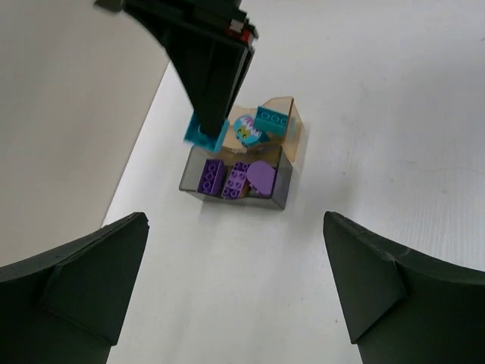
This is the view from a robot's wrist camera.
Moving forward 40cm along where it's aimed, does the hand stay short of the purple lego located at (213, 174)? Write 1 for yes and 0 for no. 0
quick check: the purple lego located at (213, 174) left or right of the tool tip left
